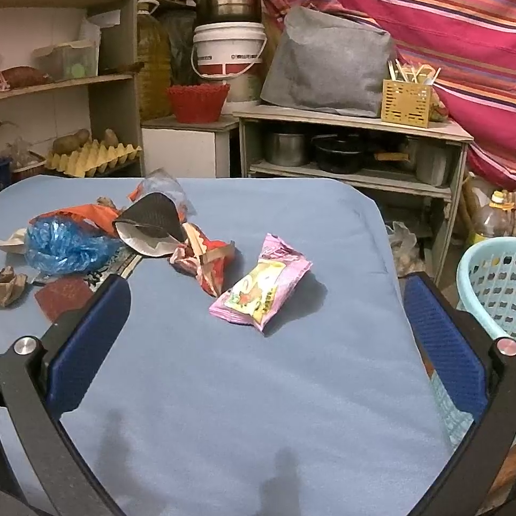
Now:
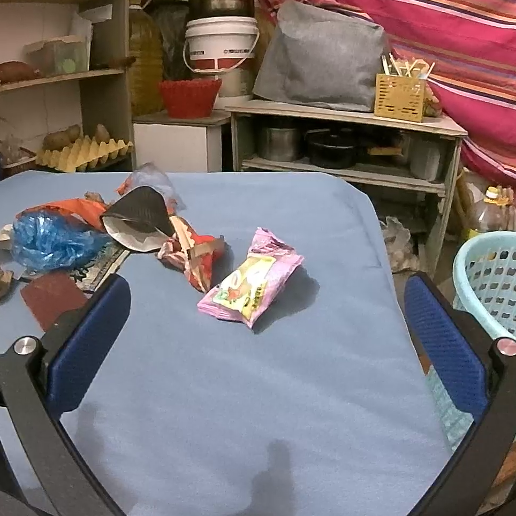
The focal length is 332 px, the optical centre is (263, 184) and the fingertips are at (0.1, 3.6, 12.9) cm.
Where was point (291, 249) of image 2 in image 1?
[300, 254]
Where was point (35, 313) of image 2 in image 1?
[49, 316]
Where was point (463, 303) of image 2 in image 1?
[466, 306]
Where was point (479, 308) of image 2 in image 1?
[479, 310]
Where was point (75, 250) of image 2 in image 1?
[89, 255]
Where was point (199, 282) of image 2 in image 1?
[211, 286]
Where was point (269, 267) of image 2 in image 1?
[279, 273]
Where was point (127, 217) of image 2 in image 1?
[139, 223]
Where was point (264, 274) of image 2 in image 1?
[274, 280]
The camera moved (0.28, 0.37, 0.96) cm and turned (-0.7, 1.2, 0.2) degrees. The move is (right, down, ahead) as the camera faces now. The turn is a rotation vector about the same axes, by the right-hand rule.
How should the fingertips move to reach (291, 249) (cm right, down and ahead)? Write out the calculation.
Match in image 1: (300, 254)
Lens distortion: small
With the camera's turn undone = (300, 254) rotated by (0.7, -1.2, -0.2) degrees = (293, 250)
Parallax in x = 293 - 291 = 2 px, too small to triangulate
Estimated depth ~ 31.7 cm
Right of the camera = (x - centre x) * depth / focal length = (291 - 263) * 31.7 / 332 = 2.7 cm
Down from the camera = (y - centre y) * depth / focal length = (249 - 184) * 31.7 / 332 = 6.2 cm
Offset = (right, down, depth) - fingertips = (2.7, 6.2, 31.7) - (0.1, 3.6, 12.9) = (2.6, 2.6, 18.8) cm
Between the fingers? no
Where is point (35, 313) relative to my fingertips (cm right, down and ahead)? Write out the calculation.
Match in image 1: (49, 316)
Lens distortion: too large to triangulate
Estimated depth ~ 22.9 cm
Right of the camera ~ -20.5 cm
Down from the camera ~ 11.6 cm
Offset = (right, down, depth) - fingertips = (-20.5, 11.6, 22.9) - (0.1, 3.6, 12.9) = (-20.6, 8.0, 10.0) cm
Between the fingers? no
